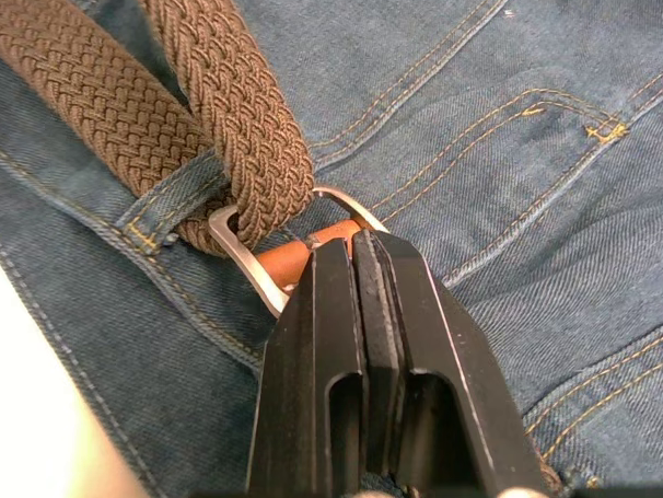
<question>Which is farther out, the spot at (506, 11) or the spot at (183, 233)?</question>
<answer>spot at (506, 11)</answer>
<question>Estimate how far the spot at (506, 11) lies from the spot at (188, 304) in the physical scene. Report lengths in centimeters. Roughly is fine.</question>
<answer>17</answer>
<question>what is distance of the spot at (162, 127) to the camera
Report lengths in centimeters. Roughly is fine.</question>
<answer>12</answer>
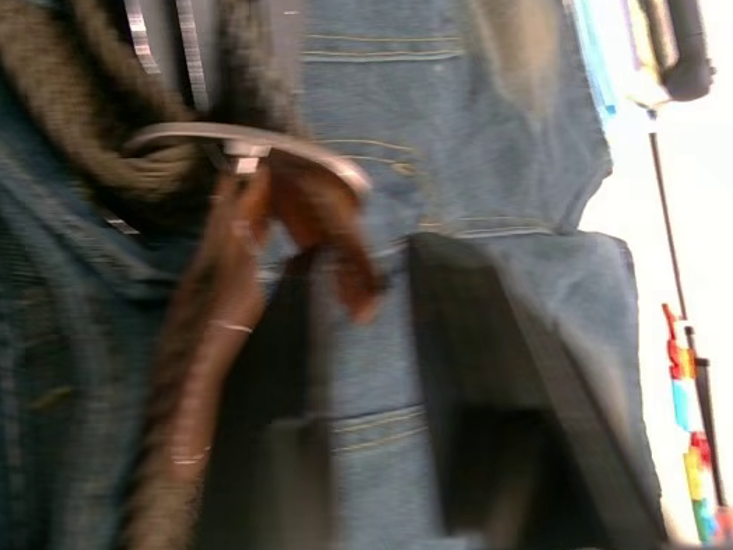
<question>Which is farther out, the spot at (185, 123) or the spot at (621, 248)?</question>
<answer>spot at (621, 248)</answer>
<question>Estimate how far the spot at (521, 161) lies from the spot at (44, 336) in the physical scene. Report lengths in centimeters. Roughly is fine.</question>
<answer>26</answer>
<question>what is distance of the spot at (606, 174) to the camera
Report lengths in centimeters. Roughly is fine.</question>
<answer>45</answer>
